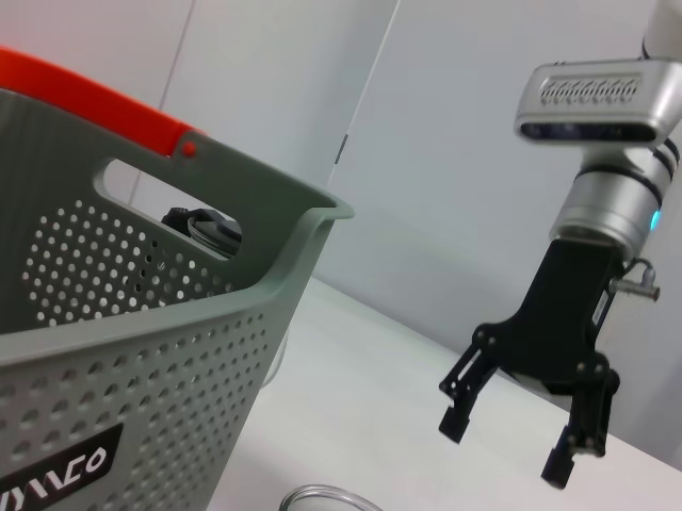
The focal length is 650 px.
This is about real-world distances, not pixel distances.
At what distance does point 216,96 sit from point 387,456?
36.7cm

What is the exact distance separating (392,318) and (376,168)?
215 millimetres

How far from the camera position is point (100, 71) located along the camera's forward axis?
492 millimetres

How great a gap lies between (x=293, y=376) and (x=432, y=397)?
0.547ft

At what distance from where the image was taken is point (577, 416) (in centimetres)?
34.4

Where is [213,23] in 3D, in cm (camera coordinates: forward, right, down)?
(58.0, -10.7, -20.9)

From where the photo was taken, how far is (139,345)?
0.682 feet

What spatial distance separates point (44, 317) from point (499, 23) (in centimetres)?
67.7

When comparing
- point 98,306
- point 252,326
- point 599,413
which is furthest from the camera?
point 98,306

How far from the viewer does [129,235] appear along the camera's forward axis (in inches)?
16.00

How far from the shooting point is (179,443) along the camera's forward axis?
271 millimetres

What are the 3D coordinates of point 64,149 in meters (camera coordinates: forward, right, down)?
(0.414, -0.170, -0.070)

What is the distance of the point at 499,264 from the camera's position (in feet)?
2.857

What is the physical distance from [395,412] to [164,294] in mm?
292

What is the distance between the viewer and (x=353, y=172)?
36.52 inches

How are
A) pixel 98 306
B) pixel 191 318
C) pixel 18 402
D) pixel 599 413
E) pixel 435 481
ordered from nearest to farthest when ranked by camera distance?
pixel 18 402 → pixel 191 318 → pixel 599 413 → pixel 98 306 → pixel 435 481

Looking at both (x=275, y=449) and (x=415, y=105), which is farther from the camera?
(x=415, y=105)

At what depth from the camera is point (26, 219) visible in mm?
422

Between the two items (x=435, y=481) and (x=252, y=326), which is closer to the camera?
(x=252, y=326)

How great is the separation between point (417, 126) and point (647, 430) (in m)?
0.501

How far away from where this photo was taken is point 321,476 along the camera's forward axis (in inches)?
17.96

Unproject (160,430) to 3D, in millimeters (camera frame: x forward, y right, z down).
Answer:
(249, -66, 65)

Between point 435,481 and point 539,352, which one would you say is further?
point 435,481
